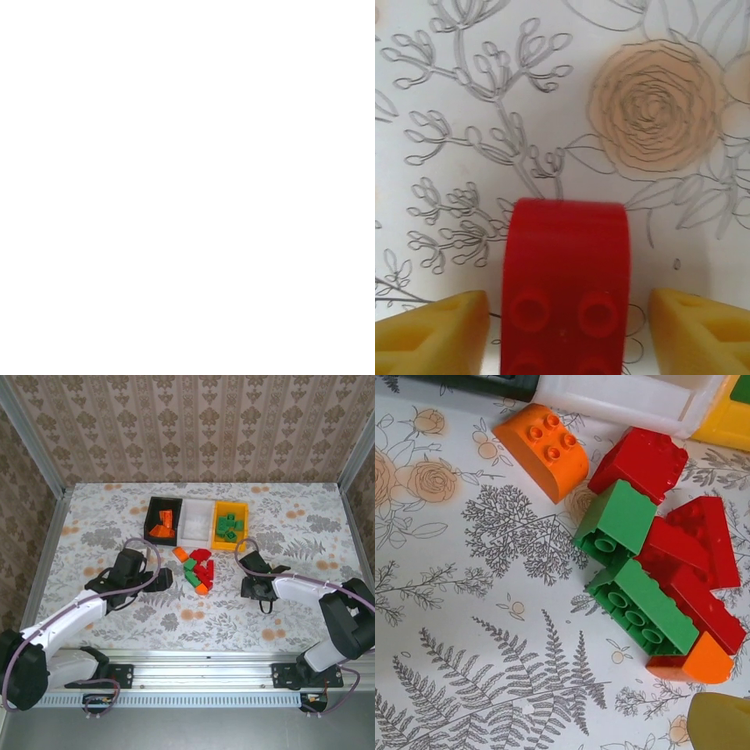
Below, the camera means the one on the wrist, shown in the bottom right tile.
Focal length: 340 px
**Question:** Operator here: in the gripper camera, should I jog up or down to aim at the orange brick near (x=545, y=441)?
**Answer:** Up.

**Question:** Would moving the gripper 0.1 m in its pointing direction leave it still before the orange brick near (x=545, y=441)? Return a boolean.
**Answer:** True

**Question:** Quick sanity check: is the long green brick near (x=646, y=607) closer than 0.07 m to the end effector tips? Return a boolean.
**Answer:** False

